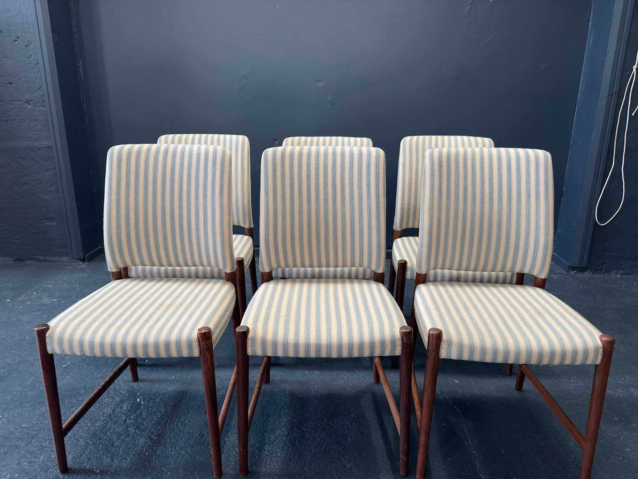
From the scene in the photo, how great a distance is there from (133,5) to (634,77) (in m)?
3.23

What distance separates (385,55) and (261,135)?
40.5 inches

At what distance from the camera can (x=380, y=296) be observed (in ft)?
4.25

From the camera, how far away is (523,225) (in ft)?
4.46

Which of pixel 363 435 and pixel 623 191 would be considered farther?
pixel 623 191

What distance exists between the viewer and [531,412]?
143 centimetres

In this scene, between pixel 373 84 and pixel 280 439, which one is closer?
pixel 280 439

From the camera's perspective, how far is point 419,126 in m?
2.83

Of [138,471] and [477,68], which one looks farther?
[477,68]

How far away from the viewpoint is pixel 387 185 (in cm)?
290

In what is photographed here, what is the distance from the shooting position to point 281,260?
56.4 inches

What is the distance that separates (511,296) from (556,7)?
91.4 inches

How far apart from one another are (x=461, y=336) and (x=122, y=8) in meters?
3.01

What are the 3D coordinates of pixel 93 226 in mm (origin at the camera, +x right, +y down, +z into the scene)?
(-1741, -101, 3027)

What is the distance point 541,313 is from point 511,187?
1.44 ft

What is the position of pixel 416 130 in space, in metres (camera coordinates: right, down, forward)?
(0.70, -0.79, 2.83)

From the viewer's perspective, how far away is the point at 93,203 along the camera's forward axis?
3035 mm

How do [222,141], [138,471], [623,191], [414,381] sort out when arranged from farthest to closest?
[623,191] > [222,141] > [414,381] > [138,471]

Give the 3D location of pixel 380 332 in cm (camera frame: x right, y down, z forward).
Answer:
(17, 25, 108)

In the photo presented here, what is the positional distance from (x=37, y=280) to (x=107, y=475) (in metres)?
1.90

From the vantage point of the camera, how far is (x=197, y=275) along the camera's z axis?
1.63 metres

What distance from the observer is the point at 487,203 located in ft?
4.47

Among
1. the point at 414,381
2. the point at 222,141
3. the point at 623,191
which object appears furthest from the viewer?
the point at 623,191
